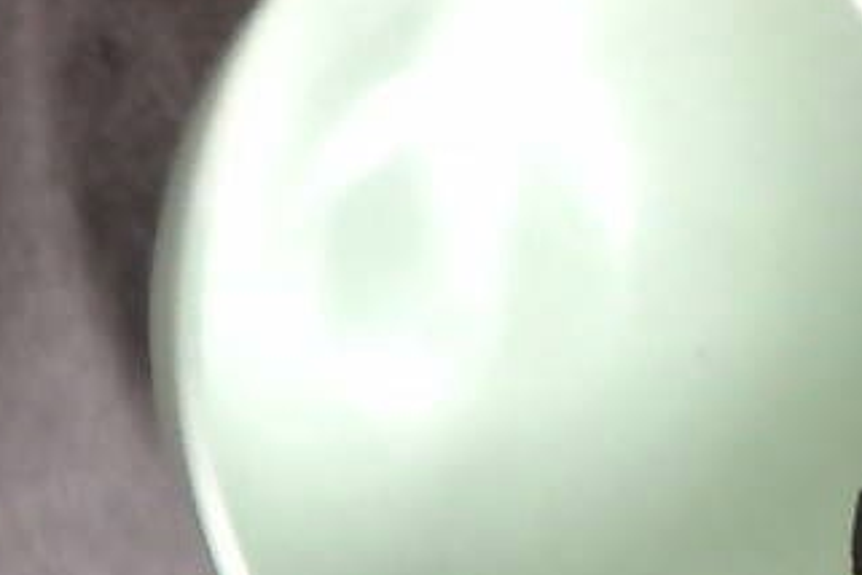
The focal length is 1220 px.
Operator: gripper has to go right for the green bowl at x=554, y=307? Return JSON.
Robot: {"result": true}
